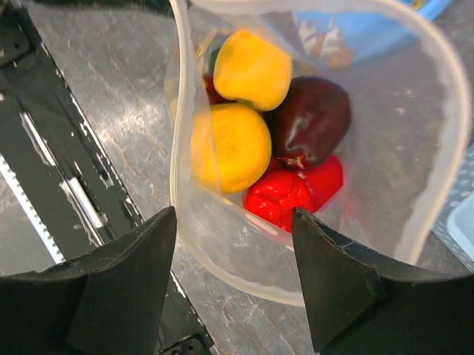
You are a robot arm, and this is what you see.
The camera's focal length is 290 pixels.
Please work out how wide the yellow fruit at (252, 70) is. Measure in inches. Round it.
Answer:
2 inches.
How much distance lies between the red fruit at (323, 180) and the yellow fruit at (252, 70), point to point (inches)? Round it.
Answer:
5 inches.
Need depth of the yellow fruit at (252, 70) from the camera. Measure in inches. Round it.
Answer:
8 inches.
